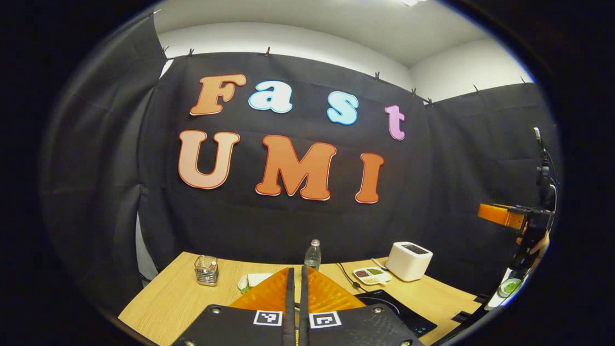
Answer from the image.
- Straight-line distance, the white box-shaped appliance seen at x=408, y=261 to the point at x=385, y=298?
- Around 20.9 cm.
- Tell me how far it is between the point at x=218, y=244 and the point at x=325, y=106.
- Around 96.2 cm.
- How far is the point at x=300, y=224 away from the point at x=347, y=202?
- Around 26.3 cm.
